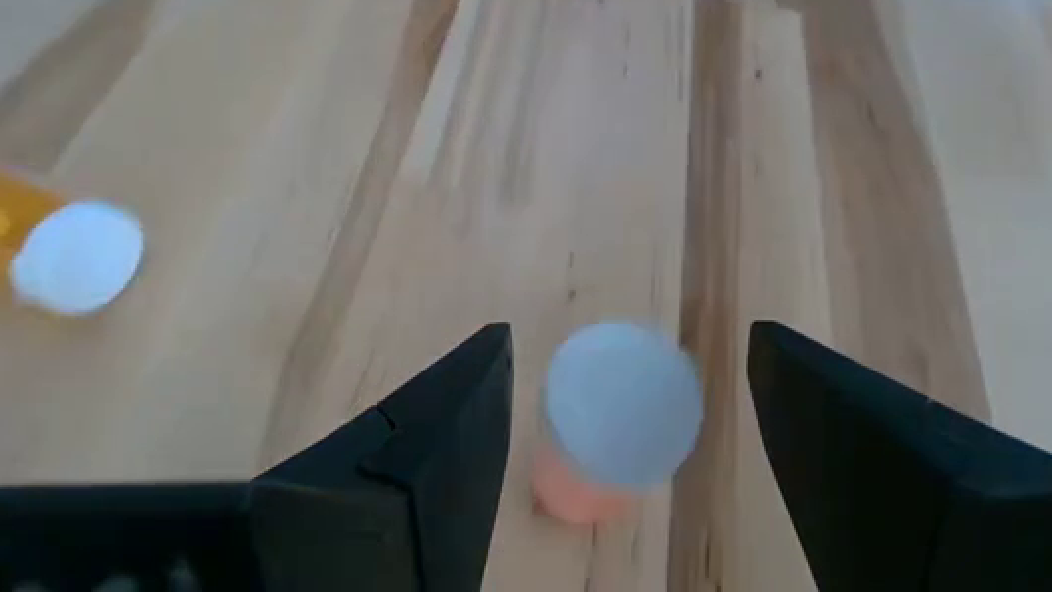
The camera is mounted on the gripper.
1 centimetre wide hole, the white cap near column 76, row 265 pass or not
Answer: No.
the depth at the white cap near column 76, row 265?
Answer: Approximately 14.9 centimetres.
